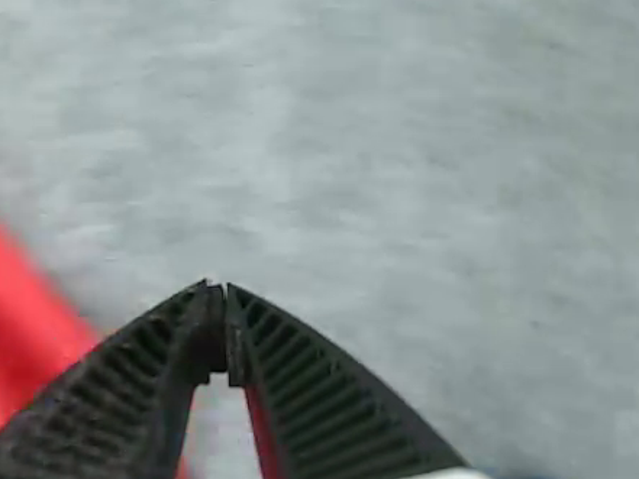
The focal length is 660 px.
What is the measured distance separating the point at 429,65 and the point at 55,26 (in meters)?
0.154

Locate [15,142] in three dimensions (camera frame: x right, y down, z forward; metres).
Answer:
(-0.124, -0.039, 0.257)

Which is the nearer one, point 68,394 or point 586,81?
point 68,394

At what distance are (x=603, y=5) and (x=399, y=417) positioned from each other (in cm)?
24.5

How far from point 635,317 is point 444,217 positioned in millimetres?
94

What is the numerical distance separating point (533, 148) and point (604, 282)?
0.066 meters

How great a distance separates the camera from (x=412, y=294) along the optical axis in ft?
0.942

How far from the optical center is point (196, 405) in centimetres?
28.0

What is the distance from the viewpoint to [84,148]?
0.855ft

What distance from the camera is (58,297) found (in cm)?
26.6

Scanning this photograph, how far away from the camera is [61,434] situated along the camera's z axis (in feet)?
0.295

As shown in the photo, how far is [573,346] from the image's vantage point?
300 mm

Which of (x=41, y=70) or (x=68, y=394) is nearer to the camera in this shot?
(x=68, y=394)

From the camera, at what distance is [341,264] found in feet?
0.923

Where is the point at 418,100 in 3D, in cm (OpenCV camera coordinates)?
(4.1, -5.8, 27.6)

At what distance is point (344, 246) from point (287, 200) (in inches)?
1.22

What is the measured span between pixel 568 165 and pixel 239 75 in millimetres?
144

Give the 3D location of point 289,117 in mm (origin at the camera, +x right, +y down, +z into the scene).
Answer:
(-12, -50, 270)

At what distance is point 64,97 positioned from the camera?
257 millimetres

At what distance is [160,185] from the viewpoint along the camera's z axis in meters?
0.267
